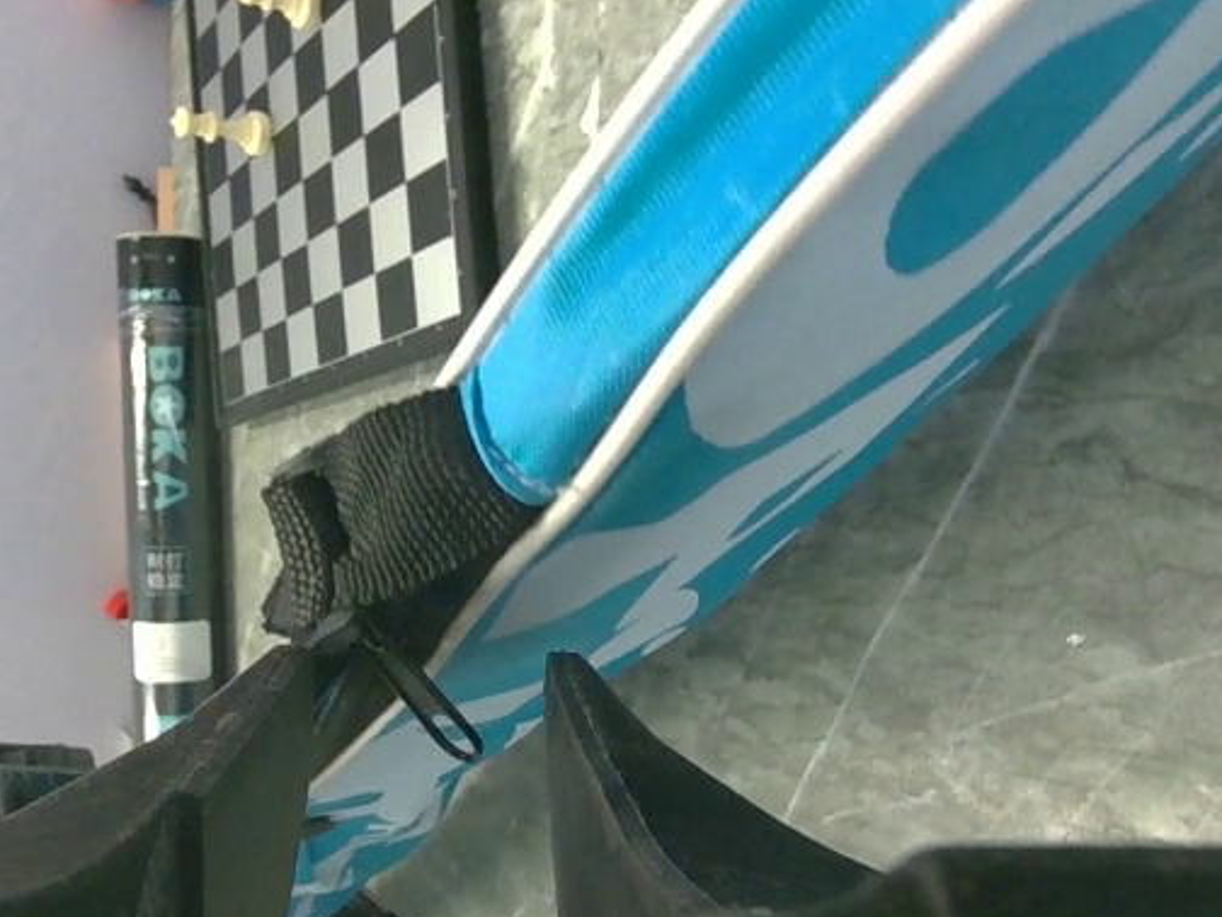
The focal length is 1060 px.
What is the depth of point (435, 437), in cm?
15.8
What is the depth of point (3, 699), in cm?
86.4
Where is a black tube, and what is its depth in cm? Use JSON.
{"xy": [170, 357], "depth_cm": 73.3}
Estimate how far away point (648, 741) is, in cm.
10.6
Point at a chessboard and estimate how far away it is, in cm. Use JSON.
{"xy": [350, 219], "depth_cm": 55.4}
